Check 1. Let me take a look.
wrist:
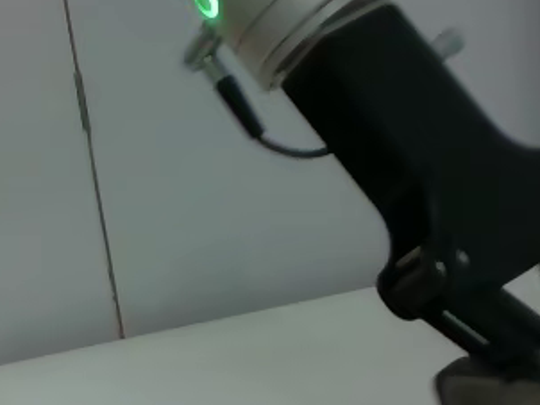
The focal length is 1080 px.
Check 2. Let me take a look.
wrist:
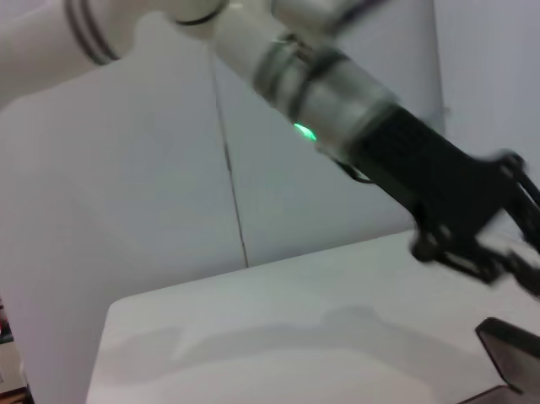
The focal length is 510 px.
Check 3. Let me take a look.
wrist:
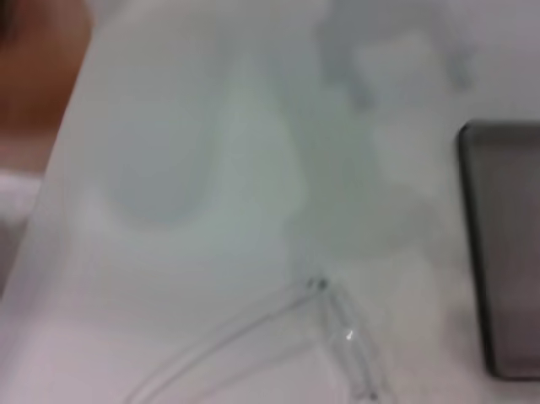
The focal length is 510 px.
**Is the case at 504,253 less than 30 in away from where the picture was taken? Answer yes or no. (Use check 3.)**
yes

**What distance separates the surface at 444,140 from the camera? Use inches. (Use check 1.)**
14.0

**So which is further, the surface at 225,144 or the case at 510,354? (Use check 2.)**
surface at 225,144

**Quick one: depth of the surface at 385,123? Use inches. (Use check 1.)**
13.9

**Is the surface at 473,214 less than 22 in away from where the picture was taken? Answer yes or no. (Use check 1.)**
yes

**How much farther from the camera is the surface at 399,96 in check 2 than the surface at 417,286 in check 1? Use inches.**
19.8

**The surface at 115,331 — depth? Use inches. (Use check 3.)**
12.1

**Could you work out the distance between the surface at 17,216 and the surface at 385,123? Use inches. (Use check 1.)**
20.1

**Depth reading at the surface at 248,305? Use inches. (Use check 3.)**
12.4

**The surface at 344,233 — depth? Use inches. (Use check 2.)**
35.1

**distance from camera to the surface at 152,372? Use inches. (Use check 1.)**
30.1

